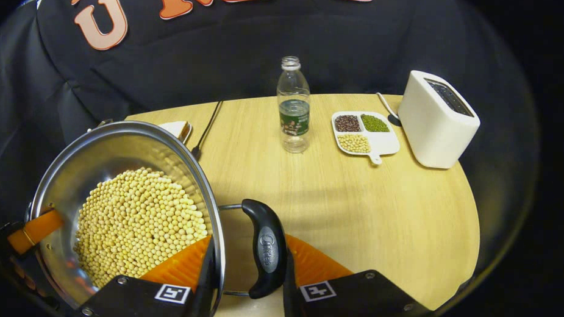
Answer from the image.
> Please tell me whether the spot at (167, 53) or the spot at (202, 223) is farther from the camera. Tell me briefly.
The farther one is the spot at (167, 53).
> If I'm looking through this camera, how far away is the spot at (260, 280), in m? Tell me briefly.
I'd say 0.098 metres.
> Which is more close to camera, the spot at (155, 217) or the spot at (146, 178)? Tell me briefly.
The spot at (155, 217), it seems.
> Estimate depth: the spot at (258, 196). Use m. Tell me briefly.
That's 0.290 metres.
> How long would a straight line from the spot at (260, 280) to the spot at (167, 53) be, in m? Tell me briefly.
It's about 0.629 metres.
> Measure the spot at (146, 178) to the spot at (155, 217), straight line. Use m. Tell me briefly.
Best guess: 0.054 metres.
